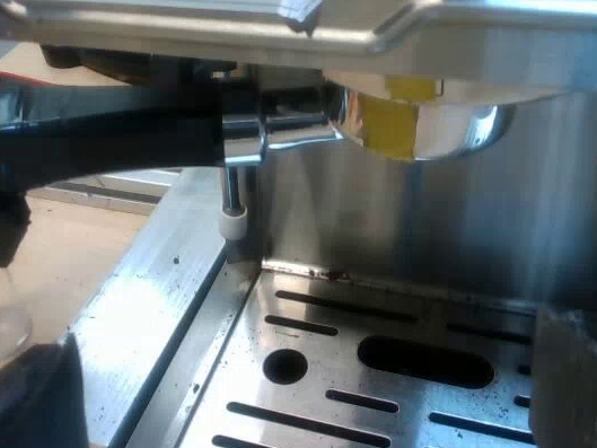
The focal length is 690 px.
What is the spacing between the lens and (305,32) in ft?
0.44

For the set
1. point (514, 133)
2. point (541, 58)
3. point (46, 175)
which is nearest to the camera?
point (541, 58)

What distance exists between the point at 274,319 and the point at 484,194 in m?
0.11

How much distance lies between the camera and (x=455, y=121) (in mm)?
178

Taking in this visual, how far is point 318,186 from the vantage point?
0.995ft

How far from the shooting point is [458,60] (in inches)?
5.08

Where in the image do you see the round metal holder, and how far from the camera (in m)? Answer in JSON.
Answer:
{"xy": [421, 126], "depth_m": 0.180}

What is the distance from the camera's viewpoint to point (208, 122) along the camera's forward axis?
20.8 cm

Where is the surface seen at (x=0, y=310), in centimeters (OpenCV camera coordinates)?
(-16.0, 4.7, 37.2)

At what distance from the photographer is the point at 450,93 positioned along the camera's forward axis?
153mm

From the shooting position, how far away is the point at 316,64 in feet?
0.46

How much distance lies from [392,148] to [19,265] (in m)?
0.32

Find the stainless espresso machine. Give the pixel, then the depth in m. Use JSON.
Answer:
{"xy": [466, 217], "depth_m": 0.292}

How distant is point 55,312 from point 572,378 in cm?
35.7

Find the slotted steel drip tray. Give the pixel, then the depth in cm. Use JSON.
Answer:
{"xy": [376, 409], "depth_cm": 27.3}

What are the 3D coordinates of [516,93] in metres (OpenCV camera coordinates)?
(0.046, -0.028, 0.147)

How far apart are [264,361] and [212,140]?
12.0 centimetres

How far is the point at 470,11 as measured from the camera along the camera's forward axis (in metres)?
0.12

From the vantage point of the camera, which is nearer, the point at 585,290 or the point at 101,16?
the point at 101,16

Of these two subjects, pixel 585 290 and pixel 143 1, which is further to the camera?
pixel 585 290
